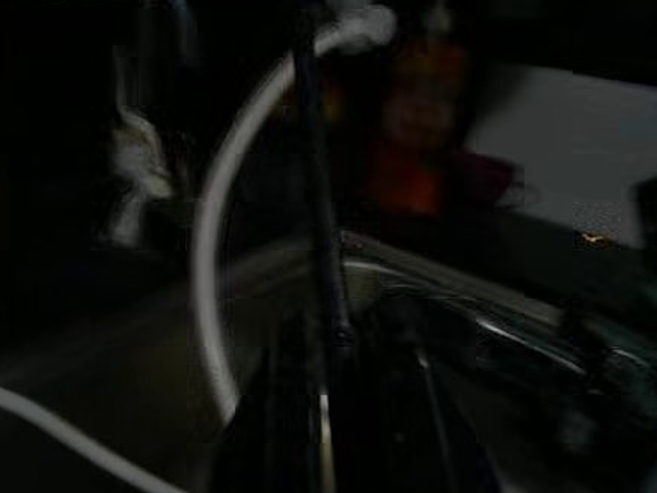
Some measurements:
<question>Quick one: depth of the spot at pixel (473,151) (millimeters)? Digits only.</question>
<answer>866</answer>
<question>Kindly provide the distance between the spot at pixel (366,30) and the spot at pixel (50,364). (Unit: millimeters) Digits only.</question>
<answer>328</answer>
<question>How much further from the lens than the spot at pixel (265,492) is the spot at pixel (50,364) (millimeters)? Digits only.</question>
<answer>329</answer>
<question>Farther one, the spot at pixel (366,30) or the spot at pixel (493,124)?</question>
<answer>spot at pixel (493,124)</answer>
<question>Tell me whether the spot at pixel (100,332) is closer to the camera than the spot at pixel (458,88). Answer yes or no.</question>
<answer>yes</answer>
